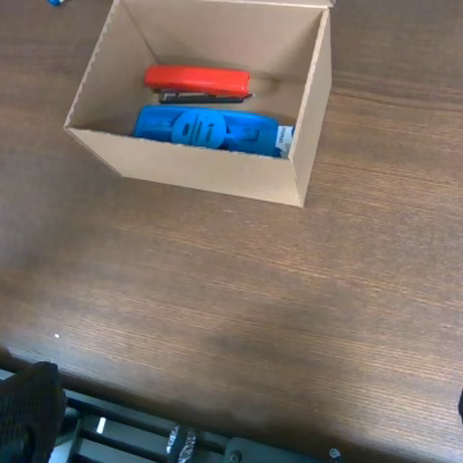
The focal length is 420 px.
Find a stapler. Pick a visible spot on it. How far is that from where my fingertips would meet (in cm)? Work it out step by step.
Where the fingertips would meet: at (262, 383), depth: about 9.5 cm
Stapler: at (188, 85), depth: about 40.5 cm
Forward = object depth - fingertip depth = 40.5 - 9.5 = 31.0 cm
Right of the fingertips: about -7.3 cm
Down from the fingertips: about -17.5 cm
Total distance = sqrt(forward^2 + right^2 + down^2) = sqrt(31.0^2 + (-7.3)^2 + (-17.5)^2) = 36.3 cm
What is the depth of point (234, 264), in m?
0.389
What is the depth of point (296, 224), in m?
0.389
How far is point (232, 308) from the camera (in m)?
0.378
